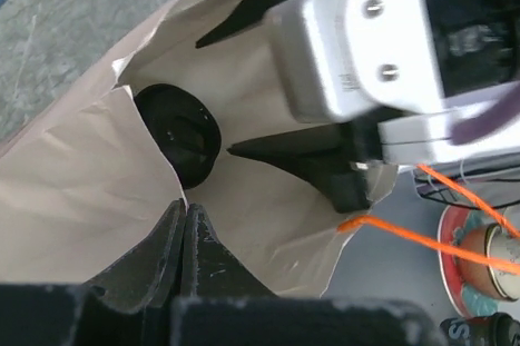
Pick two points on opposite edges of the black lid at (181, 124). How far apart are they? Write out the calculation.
Actual size ≈ 8.2 cm
Edges: (157, 85), (210, 171)
Size in the image = √((210 − 157)² + (171 − 85)²) = 101 px
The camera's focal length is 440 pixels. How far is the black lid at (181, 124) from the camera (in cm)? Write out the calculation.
Depth = focal length × actual size ÷ size in the image = 440 × 8.2 ÷ 101 = 35.7 cm
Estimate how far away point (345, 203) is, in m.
0.204
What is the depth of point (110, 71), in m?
0.150
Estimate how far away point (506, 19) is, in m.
0.180
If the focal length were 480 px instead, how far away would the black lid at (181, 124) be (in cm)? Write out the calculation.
Depth = focal length × actual size ÷ size in the image = 480 × 8.2 ÷ 101 = 39.0 cm
